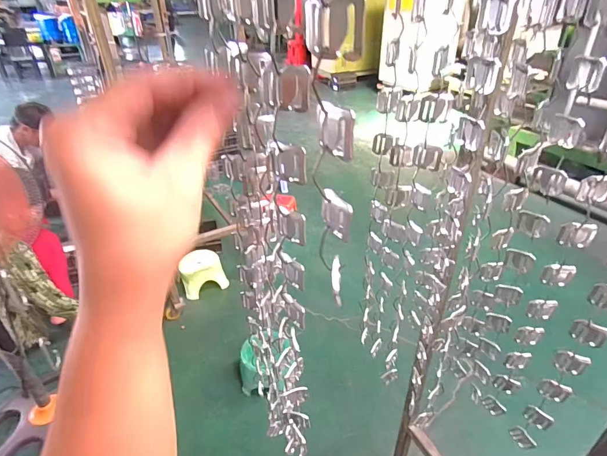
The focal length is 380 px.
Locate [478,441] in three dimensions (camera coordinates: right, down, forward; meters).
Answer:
(0.604, 0.741, 1.281)

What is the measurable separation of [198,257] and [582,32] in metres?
2.123

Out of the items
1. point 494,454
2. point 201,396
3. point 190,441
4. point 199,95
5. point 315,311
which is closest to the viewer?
point 199,95

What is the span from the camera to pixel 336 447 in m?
1.362

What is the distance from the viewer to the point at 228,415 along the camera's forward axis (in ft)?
4.918

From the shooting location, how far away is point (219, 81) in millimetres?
186

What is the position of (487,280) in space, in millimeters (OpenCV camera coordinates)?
(268, 77, 545)

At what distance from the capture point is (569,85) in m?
0.391

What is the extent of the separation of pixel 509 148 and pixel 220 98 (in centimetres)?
40.3

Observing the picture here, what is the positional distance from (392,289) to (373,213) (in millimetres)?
124

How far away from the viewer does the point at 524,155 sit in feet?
1.465

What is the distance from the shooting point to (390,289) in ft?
1.957

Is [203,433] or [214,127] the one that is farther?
[203,433]

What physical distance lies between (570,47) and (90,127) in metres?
0.439

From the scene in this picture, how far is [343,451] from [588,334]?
116.6cm

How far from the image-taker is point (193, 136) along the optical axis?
0.597 ft

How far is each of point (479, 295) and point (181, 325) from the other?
174.2 centimetres

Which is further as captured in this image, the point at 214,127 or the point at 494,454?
the point at 494,454

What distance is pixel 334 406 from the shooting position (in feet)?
4.741

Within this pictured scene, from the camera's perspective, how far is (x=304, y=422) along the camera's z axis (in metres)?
0.490

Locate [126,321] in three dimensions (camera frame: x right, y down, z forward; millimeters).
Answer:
(-82, 44, 178)

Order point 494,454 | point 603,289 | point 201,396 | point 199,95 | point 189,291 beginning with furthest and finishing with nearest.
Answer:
point 189,291
point 201,396
point 494,454
point 603,289
point 199,95

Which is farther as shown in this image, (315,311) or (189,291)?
(189,291)
